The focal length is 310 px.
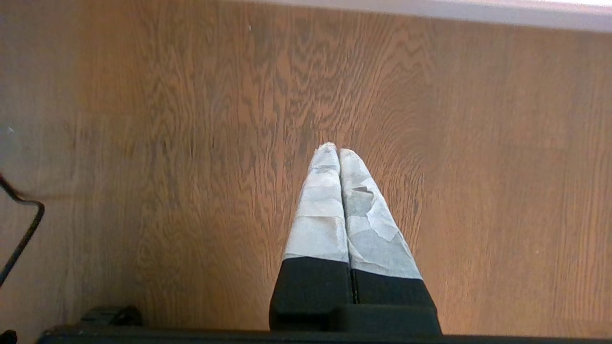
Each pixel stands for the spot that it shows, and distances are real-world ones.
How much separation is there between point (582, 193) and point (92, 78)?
96.8cm

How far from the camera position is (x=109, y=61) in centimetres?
56.7

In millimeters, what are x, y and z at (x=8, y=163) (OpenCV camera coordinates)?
(-569, -18, 575)

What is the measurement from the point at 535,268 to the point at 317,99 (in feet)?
1.79

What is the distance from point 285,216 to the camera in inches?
23.14

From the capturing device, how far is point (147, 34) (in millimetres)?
566

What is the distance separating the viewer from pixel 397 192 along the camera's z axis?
58.9cm

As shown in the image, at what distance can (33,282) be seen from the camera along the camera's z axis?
588 mm

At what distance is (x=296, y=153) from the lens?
0.58 meters

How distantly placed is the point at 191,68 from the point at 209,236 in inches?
12.58

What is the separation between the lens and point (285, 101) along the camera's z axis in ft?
1.89

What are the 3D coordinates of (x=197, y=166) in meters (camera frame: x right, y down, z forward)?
(-0.211, -0.014, 0.580)

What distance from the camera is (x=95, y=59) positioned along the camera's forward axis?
56.7 cm

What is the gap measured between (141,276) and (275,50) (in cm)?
50.3

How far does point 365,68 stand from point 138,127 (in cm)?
44.0

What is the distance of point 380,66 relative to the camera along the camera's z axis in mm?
574

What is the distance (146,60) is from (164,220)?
30.3 cm

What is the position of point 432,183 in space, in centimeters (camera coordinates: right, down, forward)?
(23.9, 2.0, 59.0)
